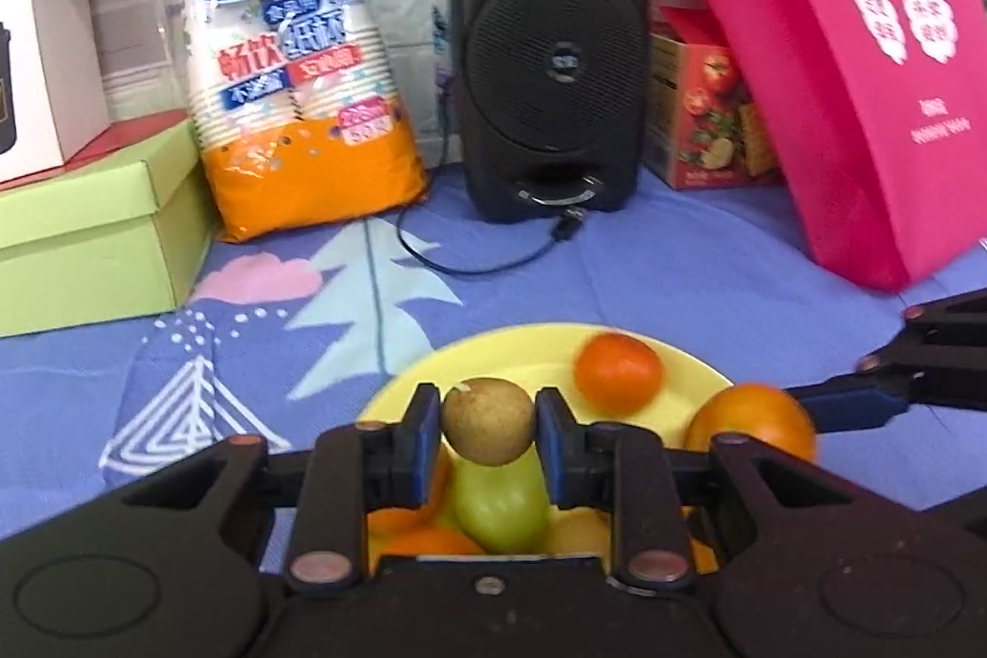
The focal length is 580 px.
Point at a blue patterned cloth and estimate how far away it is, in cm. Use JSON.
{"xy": [4, 407], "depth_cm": 22.6}
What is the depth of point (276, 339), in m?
0.290
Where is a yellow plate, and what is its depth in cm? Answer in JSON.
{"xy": [528, 361], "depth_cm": 26.7}
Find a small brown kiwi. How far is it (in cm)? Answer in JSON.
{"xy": [487, 419], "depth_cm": 14.1}
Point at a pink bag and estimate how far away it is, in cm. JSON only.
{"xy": [844, 45], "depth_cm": 28.2}
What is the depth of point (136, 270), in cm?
28.3
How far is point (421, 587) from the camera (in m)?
0.056
